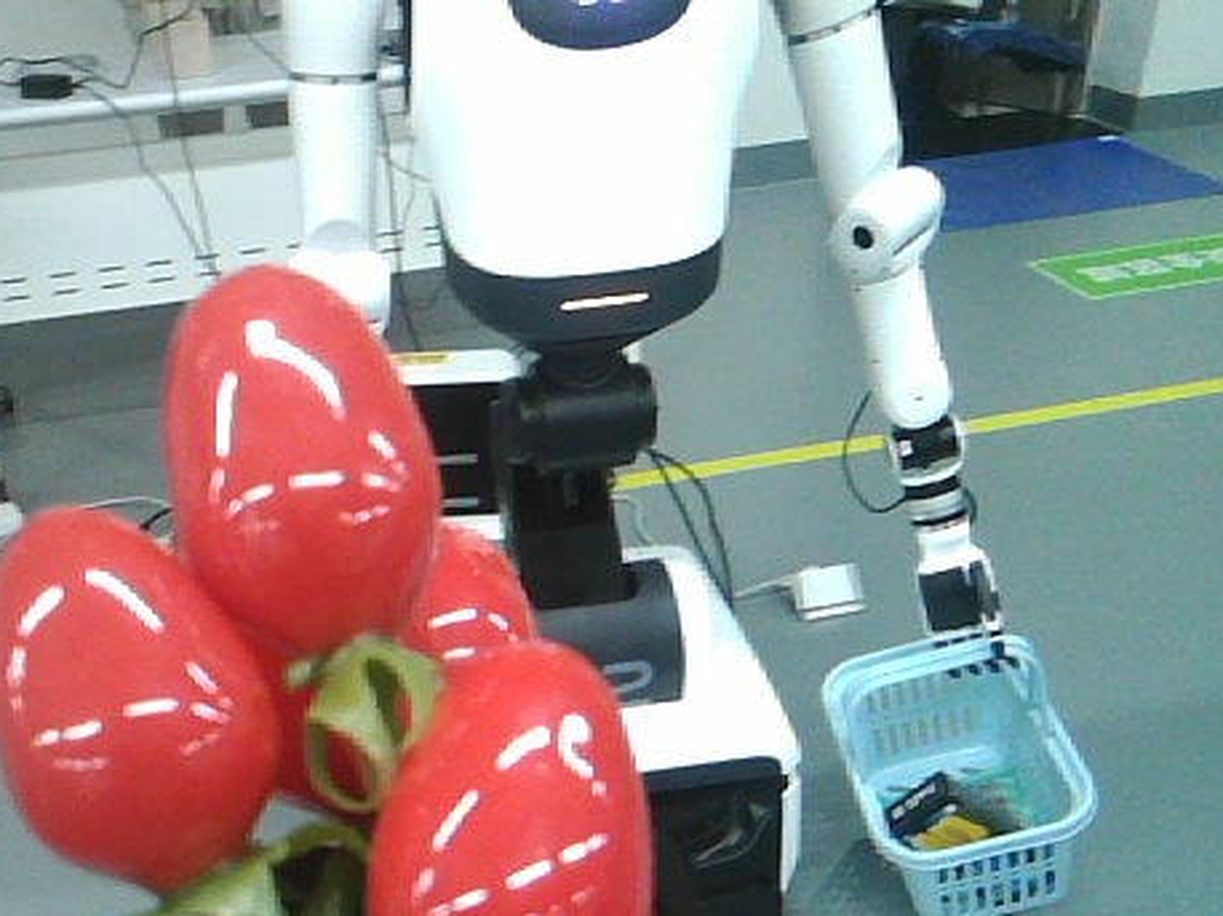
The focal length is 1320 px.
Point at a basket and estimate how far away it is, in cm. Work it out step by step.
Pixel: (919, 709)
Edges: (924, 643), (1016, 910)
Apparent size = √((1016 - 924)² + (910 - 643)²) = 282 px
True size ≈ 33.4 cm
Depth = focal length × true size / apparent size = 1320 × 33.4 / 282 = 156.3 cm
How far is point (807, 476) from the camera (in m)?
2.568
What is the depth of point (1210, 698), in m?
1.940
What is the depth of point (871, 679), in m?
1.666
